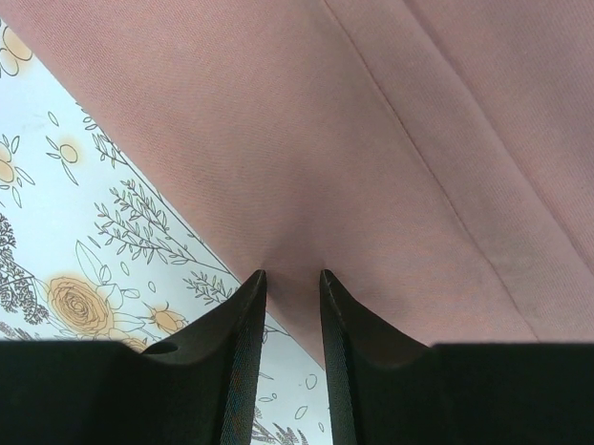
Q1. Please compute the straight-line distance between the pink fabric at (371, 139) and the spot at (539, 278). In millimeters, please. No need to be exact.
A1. About 75 millimeters.

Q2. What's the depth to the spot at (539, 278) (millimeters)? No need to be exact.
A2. About 128 millimeters.

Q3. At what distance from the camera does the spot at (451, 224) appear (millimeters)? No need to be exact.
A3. About 128 millimeters.

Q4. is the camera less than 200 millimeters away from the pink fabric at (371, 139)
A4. Yes.

